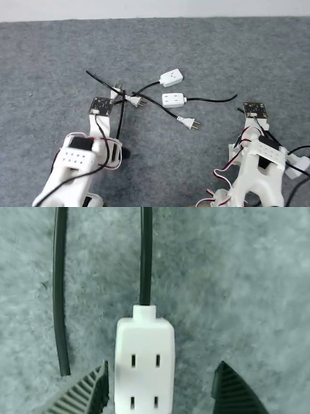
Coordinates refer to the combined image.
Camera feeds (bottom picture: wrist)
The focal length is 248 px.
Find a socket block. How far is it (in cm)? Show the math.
Position in the image: (144, 357)
Opposite edges: (114, 360), (174, 362)
Span in pixels = sqrt((174 - 114)**2 + (362 - 360)**2) = 60 px
Actual span ~ 2.9 cm
Distance from the camera = focal length * actual span / span in pixels = 248 * 2.9 / 60 = 12.0 cm
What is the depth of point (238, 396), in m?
0.096
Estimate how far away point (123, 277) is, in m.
0.135
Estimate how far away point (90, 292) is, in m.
0.136
